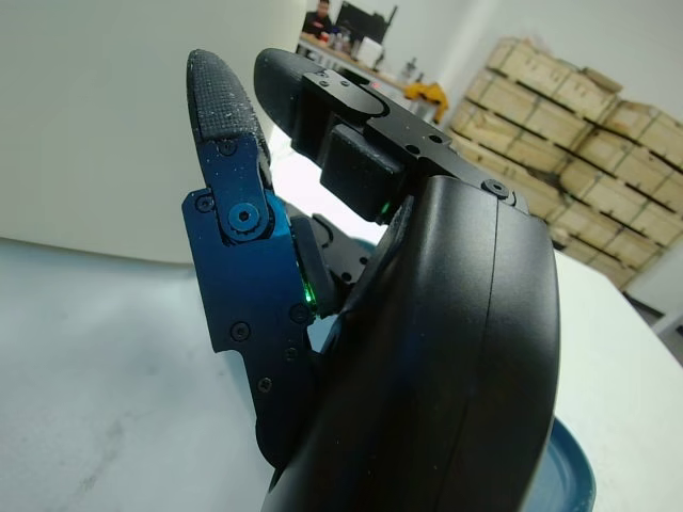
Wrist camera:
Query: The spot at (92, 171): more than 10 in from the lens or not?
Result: No
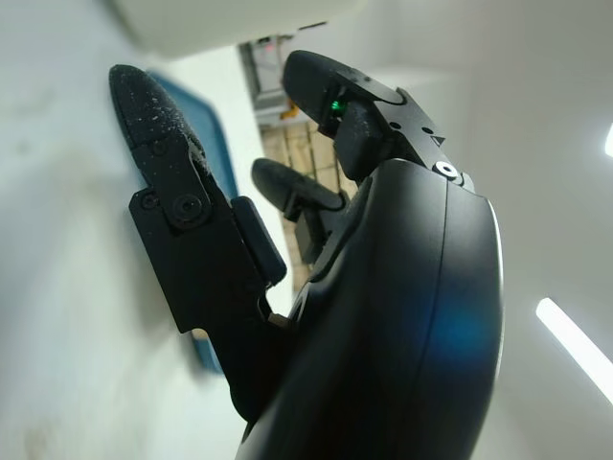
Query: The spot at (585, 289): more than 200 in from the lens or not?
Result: No
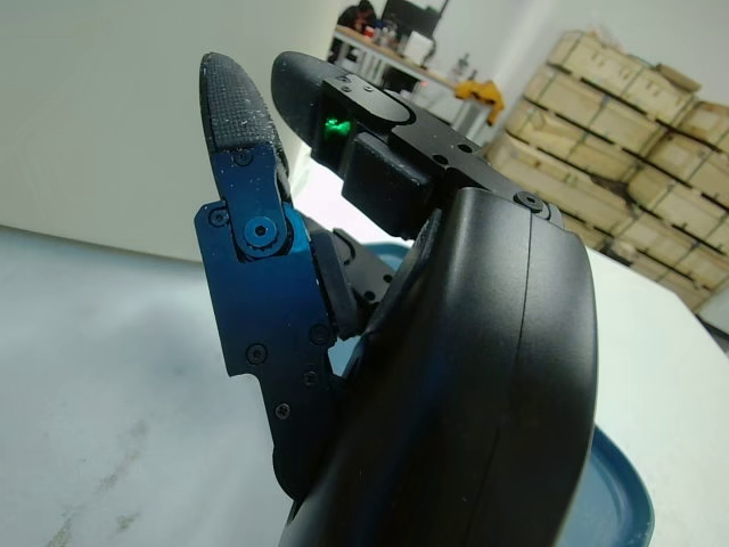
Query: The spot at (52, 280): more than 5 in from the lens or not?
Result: Yes
